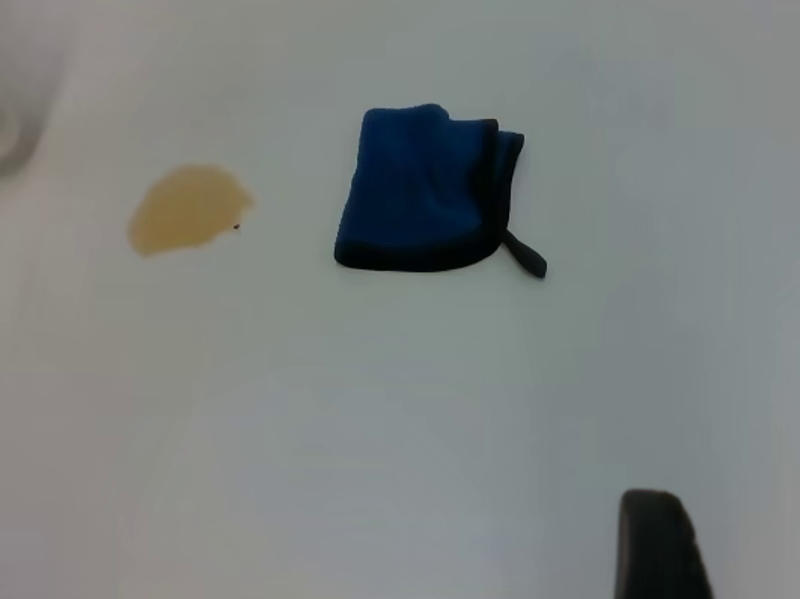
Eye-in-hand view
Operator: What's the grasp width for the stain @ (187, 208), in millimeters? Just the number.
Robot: 79
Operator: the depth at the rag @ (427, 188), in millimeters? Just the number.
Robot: 588
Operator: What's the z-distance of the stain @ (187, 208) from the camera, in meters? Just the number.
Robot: 0.601
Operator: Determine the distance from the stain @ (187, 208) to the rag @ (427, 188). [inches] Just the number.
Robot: 6.2
